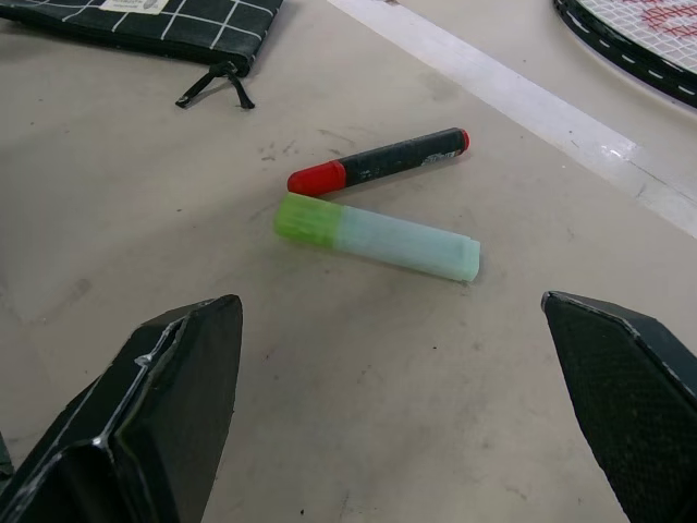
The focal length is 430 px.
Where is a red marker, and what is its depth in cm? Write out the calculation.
Location: (334, 174)
Edge pixels: (374, 149), (382, 177)
Span in the image = sqrt((382 - 374)^2 + (177 - 149)^2) = 29 px
Physical span: about 1.5 cm
Distance = focal length * physical span / span in the image = 430 * 1.5 / 29 = 22.2 cm
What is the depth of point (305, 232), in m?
0.201
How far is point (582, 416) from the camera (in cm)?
8.6
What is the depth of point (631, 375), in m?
0.069
